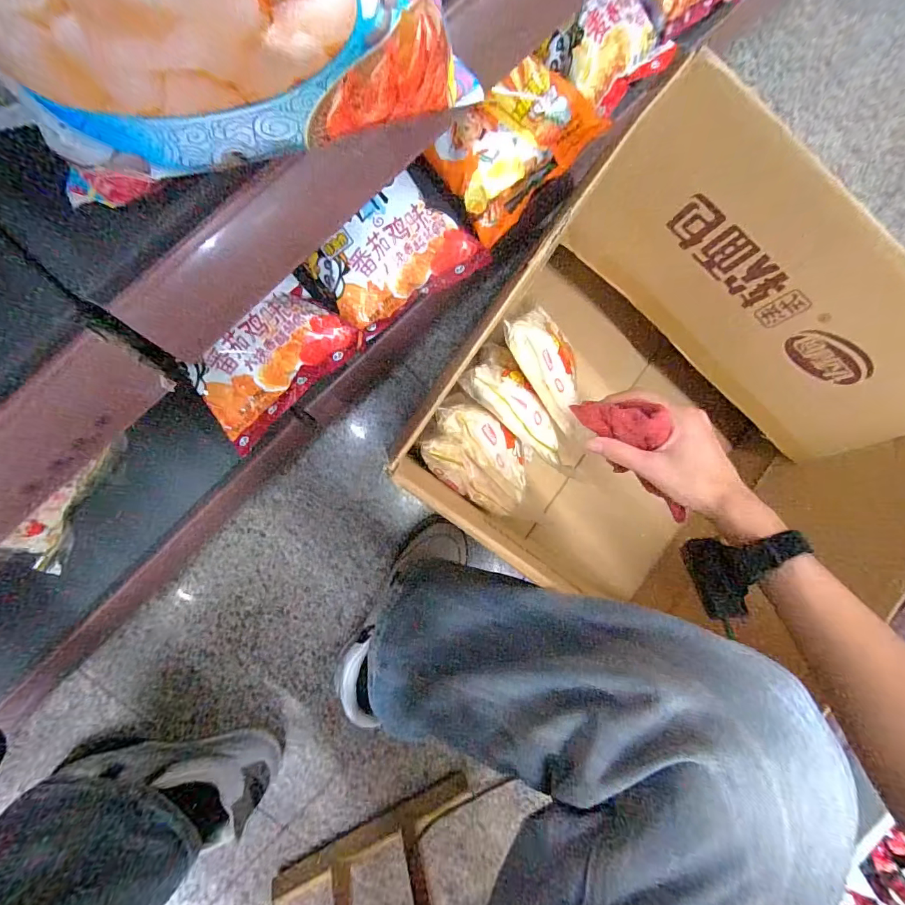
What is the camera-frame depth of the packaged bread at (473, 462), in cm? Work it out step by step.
Opposite edges: (426, 427), (523, 500)
Physical size parallel to the image plane: about 13.7 cm
Size in pixels = sqrt((523 - 426)^2 + (500 - 427)^2) = 121 px
Focal length: about 430 px
Depth = focal length * physical size / size in pixels = 430 * 13.7 / 121 = 48.7 cm
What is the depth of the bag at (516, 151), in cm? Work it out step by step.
Opposite edges: (590, 101), (470, 225)
Physical size parallel to the image plane: about 17.4 cm
Size in pixels = sqrt((590 - 470)^2 + (225 - 101)^2) = 173 px
Depth = focal length * physical size / size in pixels = 430 * 17.4 / 173 = 43.2 cm
